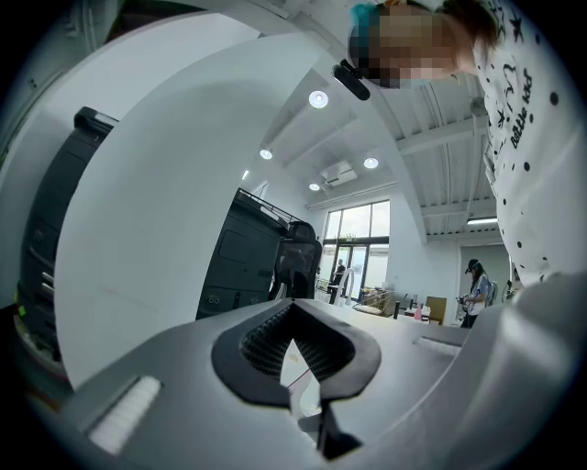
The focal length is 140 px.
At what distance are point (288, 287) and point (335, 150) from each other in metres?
5.29

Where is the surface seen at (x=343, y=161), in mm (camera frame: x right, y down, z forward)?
(1965, -2721, 4856)

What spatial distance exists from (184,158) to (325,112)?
497.0 centimetres

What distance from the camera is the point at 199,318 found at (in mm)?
452

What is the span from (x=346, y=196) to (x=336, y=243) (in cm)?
219.3

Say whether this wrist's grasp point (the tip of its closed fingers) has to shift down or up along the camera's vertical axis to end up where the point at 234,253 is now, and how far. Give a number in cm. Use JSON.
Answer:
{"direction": "down", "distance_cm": 4.9}

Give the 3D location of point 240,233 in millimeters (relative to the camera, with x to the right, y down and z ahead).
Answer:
(-242, 11, 622)

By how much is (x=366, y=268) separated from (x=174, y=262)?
5694 mm

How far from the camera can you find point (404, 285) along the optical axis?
11.322 ft

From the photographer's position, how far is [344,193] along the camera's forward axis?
5929 millimetres

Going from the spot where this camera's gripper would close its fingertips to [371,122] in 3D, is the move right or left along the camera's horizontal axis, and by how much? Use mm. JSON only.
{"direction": "right", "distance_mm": 814}

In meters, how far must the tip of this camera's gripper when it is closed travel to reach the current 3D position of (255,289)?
0.67

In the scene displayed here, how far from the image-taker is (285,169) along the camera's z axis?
253.98 inches

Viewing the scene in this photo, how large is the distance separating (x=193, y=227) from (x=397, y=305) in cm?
167.4

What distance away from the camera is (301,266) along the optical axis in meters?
1.04

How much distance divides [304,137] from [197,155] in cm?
553.9

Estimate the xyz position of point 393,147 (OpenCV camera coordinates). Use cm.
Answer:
(120.6, -100.2, 128.3)

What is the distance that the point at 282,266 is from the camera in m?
1.14

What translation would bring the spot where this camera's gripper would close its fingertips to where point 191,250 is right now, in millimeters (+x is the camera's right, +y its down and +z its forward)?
(-127, -31, 31)

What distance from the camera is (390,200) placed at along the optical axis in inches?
181.08

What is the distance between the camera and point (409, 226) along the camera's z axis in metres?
3.84

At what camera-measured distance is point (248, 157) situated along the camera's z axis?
190mm

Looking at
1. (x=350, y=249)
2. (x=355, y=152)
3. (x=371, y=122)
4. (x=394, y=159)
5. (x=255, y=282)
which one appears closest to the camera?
(x=255, y=282)

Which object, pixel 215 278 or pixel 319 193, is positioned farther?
pixel 319 193

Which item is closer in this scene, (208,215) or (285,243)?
(208,215)

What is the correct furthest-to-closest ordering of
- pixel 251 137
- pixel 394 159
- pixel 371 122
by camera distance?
pixel 394 159, pixel 371 122, pixel 251 137
